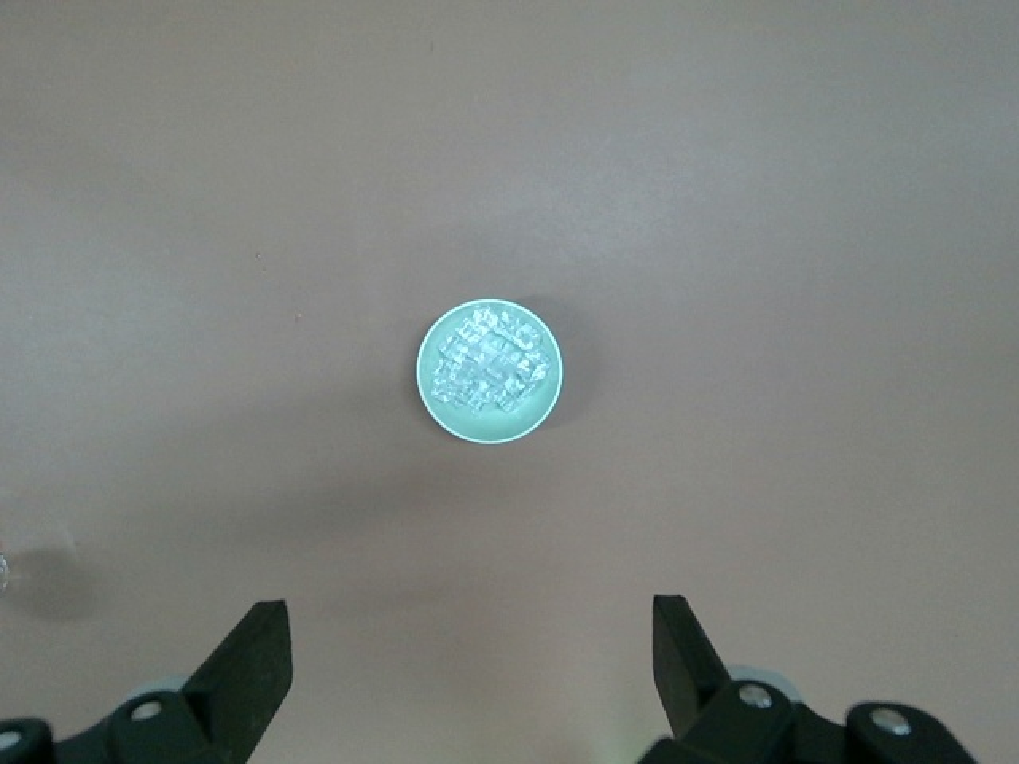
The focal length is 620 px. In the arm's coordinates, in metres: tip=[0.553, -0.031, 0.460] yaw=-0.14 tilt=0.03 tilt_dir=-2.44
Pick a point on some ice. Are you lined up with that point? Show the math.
Ice: pixel (488, 366)
Spot straight below the gripper: (507, 383)
Error right in the picture ≈ -0.018 m
Error up in the picture ≈ 0.017 m
Picture right, in the arm's axes = (cos(yaw), sin(yaw)) = (cos(-0.14), sin(-0.14)) = (0.990, -0.140)
Picture up, in the arm's axes = (-sin(yaw), cos(yaw)) = (0.140, 0.990)
Move = error right × picture right + error up × picture up = -0.018 × (0.990, -0.140) + 0.017 × (0.140, 0.990) = (-0.015, 0.019) m
Target = tip + move = (0.553, -0.031) + (-0.015, 0.019) = (0.538, -0.012) m
Length of the move = √((-0.015)² + 0.019²) = 0.024 m
Lined up (within 0.02 m)? 0.024 ≥ 0.02, so no
